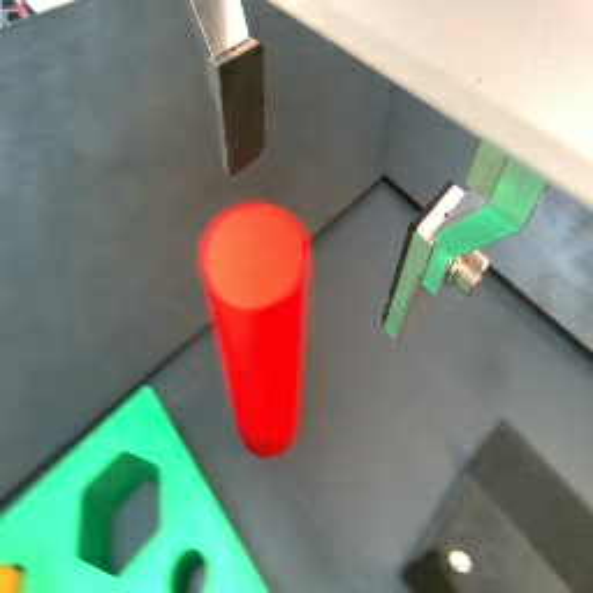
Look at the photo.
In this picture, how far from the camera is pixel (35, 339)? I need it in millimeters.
260 mm

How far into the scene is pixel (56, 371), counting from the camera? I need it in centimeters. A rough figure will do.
27 cm

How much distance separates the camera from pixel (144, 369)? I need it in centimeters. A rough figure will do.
30 cm

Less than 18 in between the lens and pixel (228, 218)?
yes

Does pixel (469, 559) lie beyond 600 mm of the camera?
no

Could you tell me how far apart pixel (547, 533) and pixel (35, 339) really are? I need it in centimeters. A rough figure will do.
37 cm

